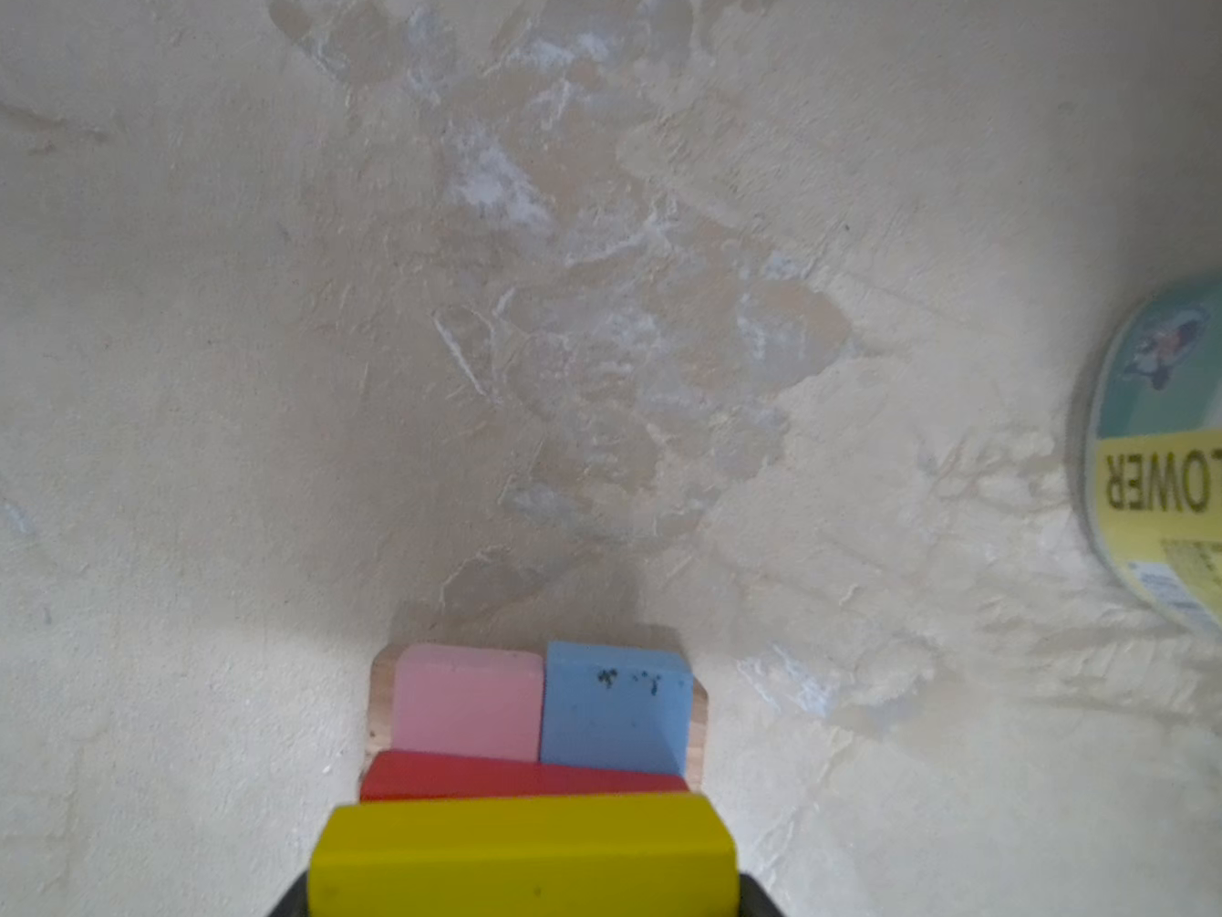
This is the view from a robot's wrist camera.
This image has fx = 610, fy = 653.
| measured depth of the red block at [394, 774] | 11.1 cm |
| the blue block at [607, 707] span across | 2.9 cm |
